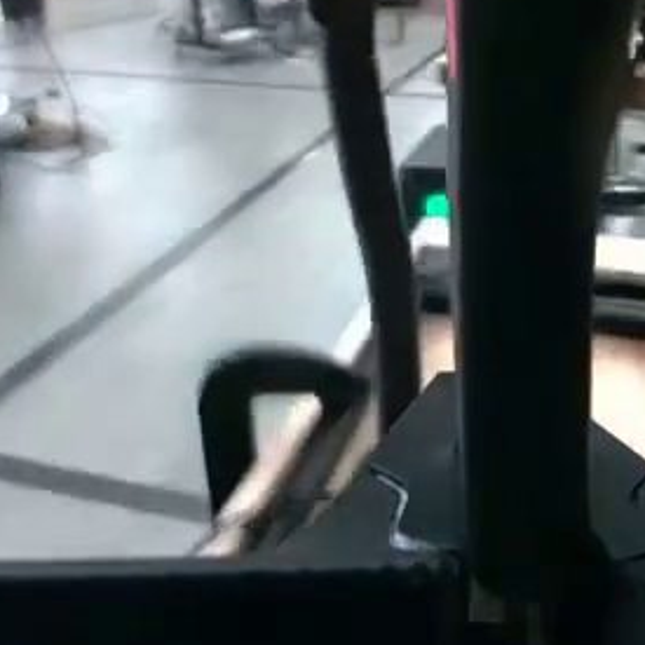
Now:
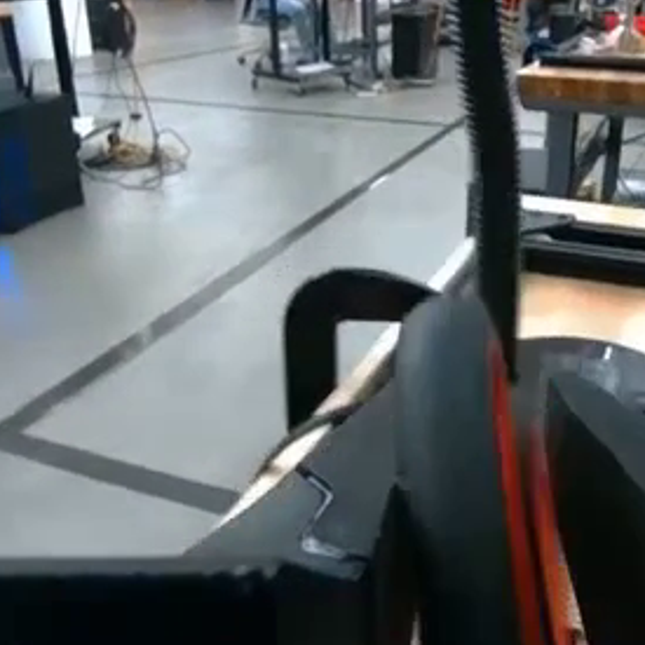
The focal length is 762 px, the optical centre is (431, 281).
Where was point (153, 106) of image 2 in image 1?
[71, 80]
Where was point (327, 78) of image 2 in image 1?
[252, 45]
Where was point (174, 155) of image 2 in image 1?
[96, 134]
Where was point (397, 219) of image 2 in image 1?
[331, 198]
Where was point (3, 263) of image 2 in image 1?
out of view
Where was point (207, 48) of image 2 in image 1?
[126, 13]
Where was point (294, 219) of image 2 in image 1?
[225, 198]
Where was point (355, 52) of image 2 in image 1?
[280, 16]
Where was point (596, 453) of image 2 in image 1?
on the gripper
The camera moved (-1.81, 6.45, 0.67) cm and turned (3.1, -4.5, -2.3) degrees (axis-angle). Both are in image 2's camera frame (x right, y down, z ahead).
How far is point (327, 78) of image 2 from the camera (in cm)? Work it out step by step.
In image 1: (252, 45)
Lens distortion: small
Without the rotation = (252, 45) rotated by (-3.1, 4.5, 2.3) degrees = (325, 87)
Disparity in y = 87 - 78 = 9 px, too small to triangulate
Depth by eye: about 588.0 cm
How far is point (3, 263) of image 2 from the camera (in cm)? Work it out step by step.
In image 1: out of view, so can't triangulate
Depth by eye: about 284.5 cm
